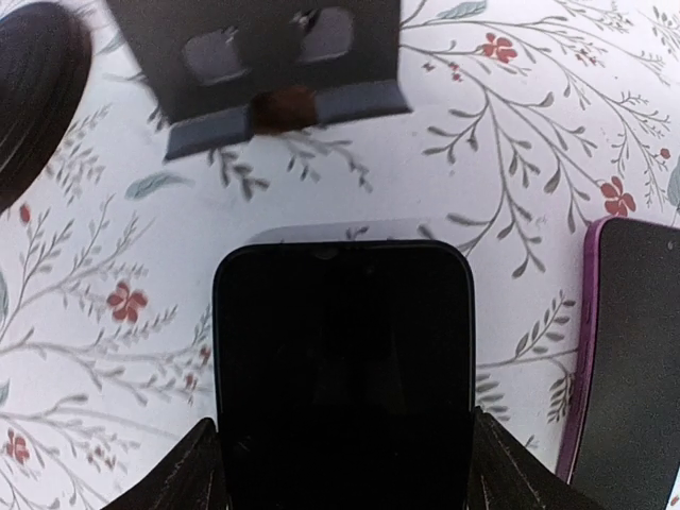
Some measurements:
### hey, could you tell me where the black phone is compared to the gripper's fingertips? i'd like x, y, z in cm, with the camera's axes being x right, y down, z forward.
-0.1, -2.6, 0.0

